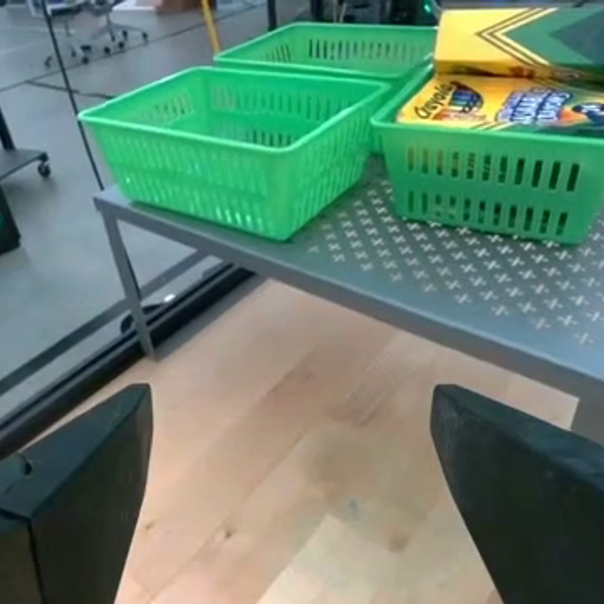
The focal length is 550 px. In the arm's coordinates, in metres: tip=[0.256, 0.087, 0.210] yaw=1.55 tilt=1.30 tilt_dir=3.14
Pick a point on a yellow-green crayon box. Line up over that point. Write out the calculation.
Yellow-green crayon box: pixel (529, 71)
Spot straight below the gripper: below the image
Error right in the image ≈ 0.137 m
Error up in the image ≈ 0.221 m
Image right, in the arm's axes = (cos(yaw), sin(yaw)) = (cos(1.55), sin(1.55)) = (0.021, 1.000)
Image up, in the arm's axes = (-sin(yaw), cos(yaw)) = (-1.000, 0.021)
Move = error right * image right + error up * image up = 0.137 * (0.021, 1.000) + 0.221 * (-1.000, 0.021) = (-0.218, 0.142) m
Goal = tip + move = (0.256, 0.087) + (-0.218, 0.142) = (0.038, 0.229) m
Length of the move = sqrt((-0.218)^2 + 0.142^2) = 0.260 m
Lined up to begin with (within 0.02 m)? 0.260 >= 0.02, so no
